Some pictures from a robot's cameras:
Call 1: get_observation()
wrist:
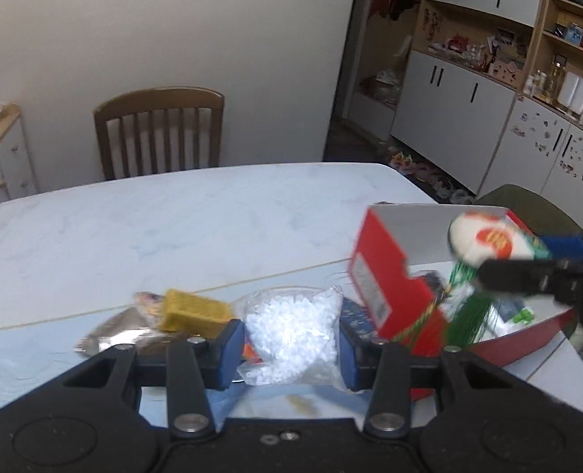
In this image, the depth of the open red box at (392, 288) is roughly thirty-five centimetres.
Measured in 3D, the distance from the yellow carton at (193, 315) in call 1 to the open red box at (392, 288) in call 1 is twenty-one centimetres.
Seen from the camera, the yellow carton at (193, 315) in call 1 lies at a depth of thirty-one centimetres.
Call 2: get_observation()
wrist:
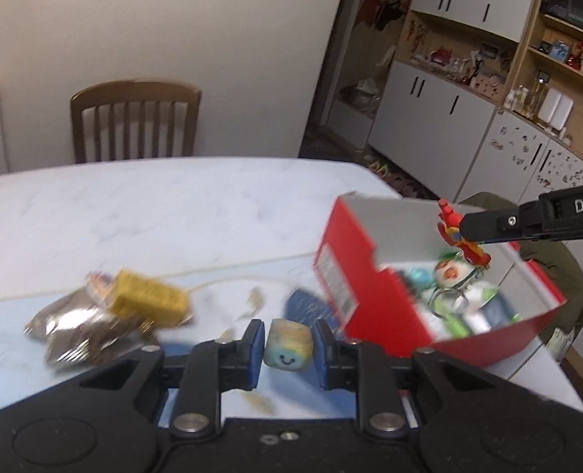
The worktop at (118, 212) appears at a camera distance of forty-four centimetres.
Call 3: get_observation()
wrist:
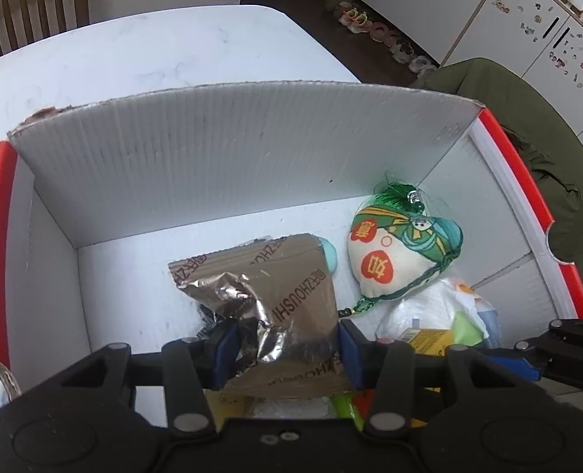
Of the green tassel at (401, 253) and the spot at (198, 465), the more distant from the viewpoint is the green tassel at (401, 253).
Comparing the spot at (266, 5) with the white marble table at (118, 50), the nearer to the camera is the white marble table at (118, 50).
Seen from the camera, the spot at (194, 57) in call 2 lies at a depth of one hundred five centimetres.
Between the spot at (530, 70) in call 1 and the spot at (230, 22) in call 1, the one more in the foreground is the spot at (230, 22) in call 1.
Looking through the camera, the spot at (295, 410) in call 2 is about twenty-seven centimetres away.
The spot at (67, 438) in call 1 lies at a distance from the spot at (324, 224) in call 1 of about fifty-one centimetres.
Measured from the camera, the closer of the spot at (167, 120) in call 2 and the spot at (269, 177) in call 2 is the spot at (269, 177) in call 2.
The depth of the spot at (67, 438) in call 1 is four centimetres.
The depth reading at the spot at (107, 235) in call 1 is forty-five centimetres.
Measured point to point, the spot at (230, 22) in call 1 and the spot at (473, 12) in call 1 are one hundred eighty-six centimetres apart.
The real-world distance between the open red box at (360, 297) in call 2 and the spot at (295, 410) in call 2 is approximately thirteen centimetres.
